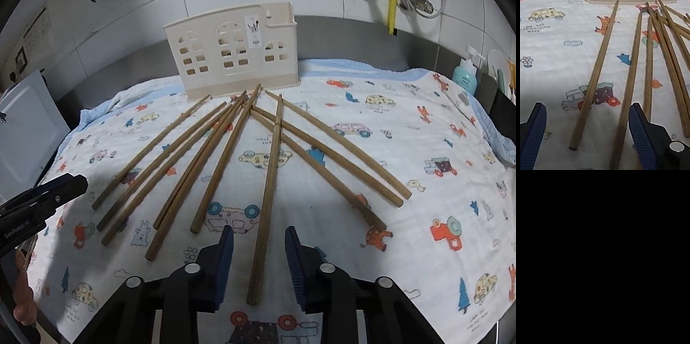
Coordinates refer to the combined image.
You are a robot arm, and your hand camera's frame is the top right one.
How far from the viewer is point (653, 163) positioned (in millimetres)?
75

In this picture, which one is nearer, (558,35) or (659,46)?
(558,35)

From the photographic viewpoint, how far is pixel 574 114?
175 millimetres

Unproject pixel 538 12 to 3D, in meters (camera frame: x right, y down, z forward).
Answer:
(-0.092, -0.100, 0.255)

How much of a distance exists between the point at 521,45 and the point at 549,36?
0.036m

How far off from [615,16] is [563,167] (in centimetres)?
21.4

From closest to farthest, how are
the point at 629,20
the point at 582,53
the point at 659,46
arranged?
1. the point at 582,53
2. the point at 659,46
3. the point at 629,20

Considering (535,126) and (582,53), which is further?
(582,53)

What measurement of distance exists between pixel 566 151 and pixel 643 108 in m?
0.085

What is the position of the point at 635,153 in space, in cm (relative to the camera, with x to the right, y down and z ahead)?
(2.7, 5.8, 16.4)

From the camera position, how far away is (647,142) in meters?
0.084

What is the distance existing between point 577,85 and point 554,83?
0.89 inches

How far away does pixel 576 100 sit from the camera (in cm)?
18.4

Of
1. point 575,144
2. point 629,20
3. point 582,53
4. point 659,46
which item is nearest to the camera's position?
point 575,144

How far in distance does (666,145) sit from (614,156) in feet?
0.276

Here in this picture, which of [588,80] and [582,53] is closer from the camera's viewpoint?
[588,80]

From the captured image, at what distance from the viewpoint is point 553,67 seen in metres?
0.202

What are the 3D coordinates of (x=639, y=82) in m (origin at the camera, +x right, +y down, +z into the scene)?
(0.036, -0.002, 0.214)

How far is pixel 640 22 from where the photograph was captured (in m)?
0.281

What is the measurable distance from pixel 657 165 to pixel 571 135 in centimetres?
10.2

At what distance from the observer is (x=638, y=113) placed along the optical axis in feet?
0.340

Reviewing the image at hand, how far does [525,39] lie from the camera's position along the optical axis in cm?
21.8

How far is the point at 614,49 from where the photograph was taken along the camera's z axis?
0.237 metres
